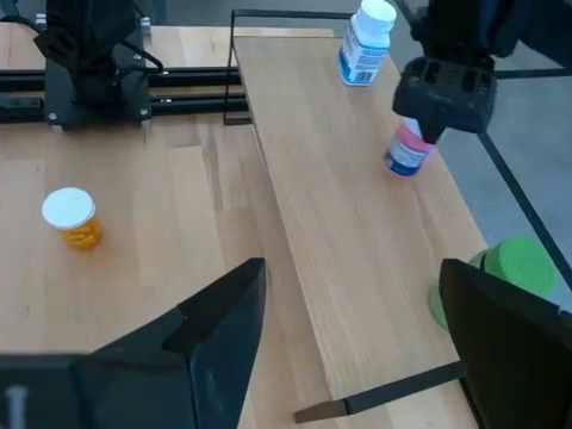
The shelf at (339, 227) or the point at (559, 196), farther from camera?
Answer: point at (559, 196)
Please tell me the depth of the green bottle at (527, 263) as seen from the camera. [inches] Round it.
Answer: 10
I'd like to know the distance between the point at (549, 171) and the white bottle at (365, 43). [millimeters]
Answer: 1731
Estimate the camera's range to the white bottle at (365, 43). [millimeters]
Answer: 398
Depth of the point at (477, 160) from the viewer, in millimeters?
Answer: 1637
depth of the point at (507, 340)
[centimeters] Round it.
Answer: 7
